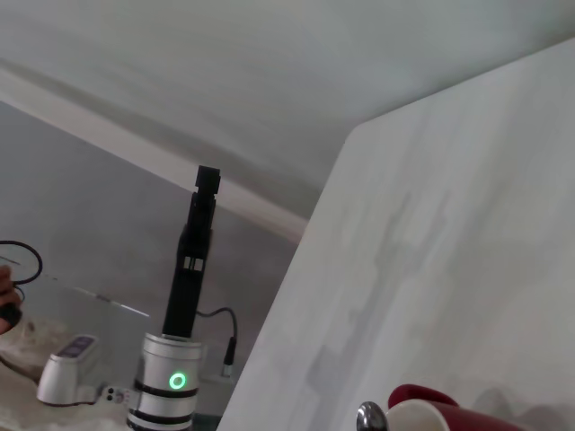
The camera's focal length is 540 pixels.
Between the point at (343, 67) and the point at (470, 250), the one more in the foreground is the point at (470, 250).
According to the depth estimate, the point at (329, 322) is 61.2 centimeters from the camera.
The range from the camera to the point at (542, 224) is 38.6 centimeters.
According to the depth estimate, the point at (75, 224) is 153.6 centimeters from the camera.
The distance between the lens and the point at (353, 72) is 69.9 centimeters.
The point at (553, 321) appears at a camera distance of 34.1 centimeters.
